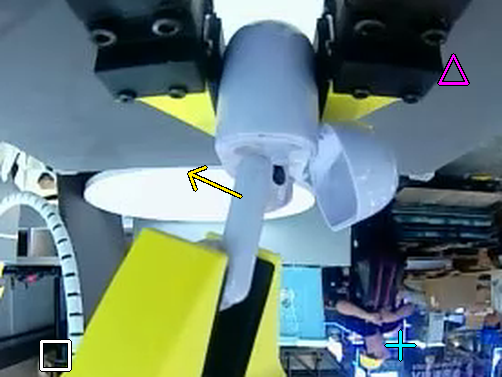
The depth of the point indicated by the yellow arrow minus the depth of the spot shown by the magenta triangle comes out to 0.46 meters.
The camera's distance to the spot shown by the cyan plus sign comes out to 5.11 meters.
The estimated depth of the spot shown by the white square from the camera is 5.47 meters.
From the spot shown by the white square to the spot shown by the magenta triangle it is 6.87 meters.
